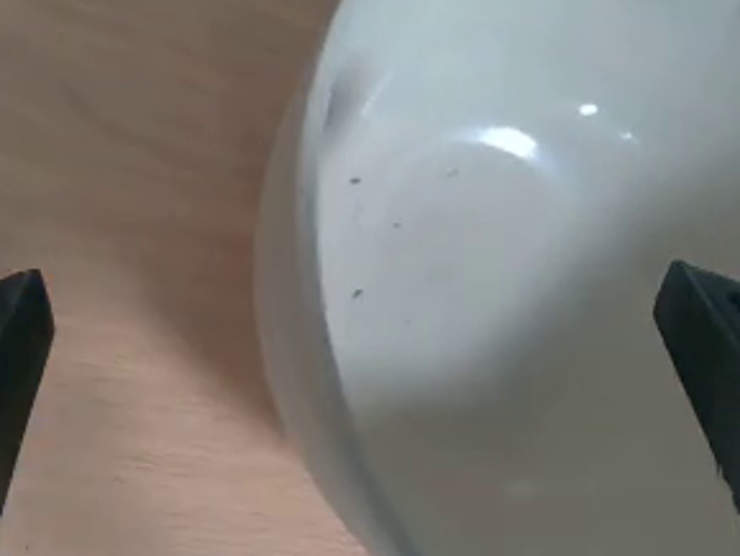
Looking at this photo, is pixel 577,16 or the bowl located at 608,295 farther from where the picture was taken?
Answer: The bowl located at 608,295
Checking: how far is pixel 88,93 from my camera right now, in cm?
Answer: Approx. 15.8cm
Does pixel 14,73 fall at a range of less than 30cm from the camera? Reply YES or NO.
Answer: YES
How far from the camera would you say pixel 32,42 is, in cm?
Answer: Approx. 15.5cm
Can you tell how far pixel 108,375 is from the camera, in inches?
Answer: Approx. 5.8in
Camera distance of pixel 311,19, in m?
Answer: Approx. 0.189m
